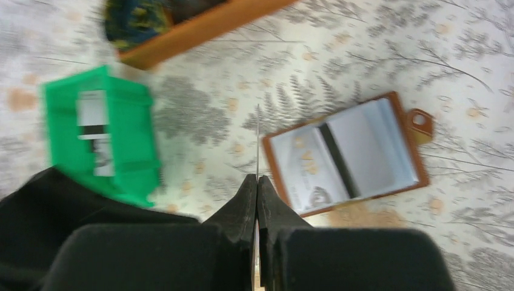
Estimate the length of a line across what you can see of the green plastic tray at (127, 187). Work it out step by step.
Physical size: about 13.3 cm
Opposite edges: (50, 144), (153, 133)
Size in pixels = sqrt((153 - 50)^2 + (144 - 133)^2) = 104 px
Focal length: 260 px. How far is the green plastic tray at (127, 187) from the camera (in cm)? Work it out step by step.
Depth = focal length * physical size / size in pixels = 260 * 13.3 / 104 = 33.2 cm
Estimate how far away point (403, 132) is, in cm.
26.5
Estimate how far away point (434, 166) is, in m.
0.266
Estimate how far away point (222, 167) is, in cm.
34.5
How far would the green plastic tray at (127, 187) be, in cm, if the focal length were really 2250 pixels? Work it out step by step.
Depth = focal length * physical size / size in pixels = 2250 * 13.3 / 104 = 287.7 cm
